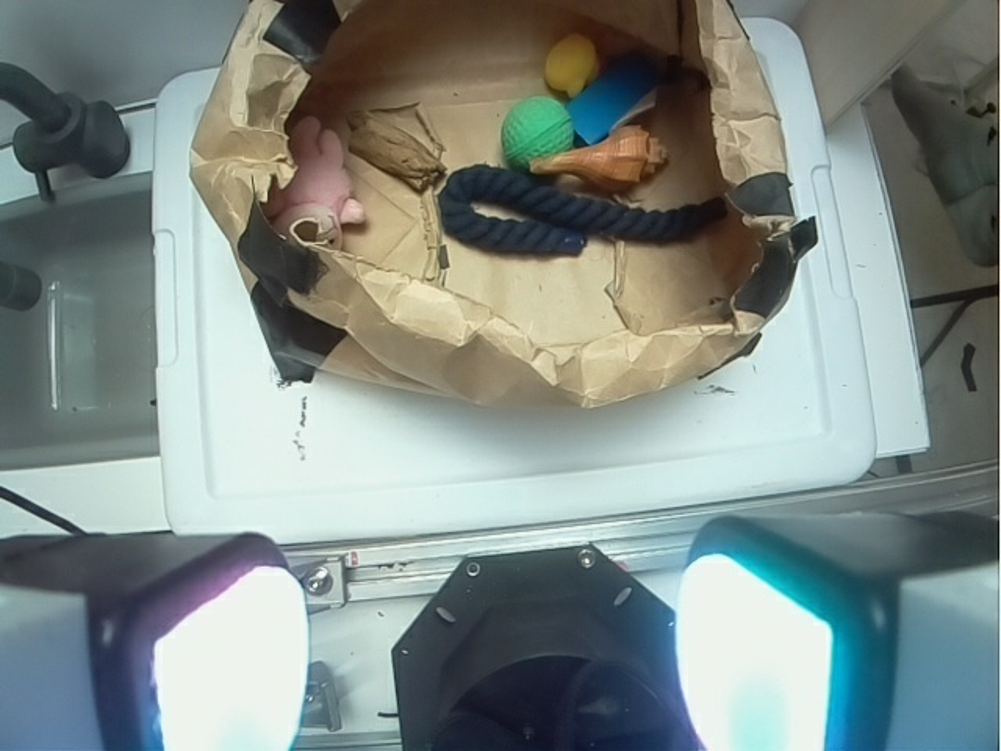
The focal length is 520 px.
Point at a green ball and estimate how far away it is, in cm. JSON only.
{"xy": [537, 132], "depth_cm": 27.6}
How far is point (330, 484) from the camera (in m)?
0.30
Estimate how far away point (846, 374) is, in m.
0.29
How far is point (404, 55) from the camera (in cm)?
29.9
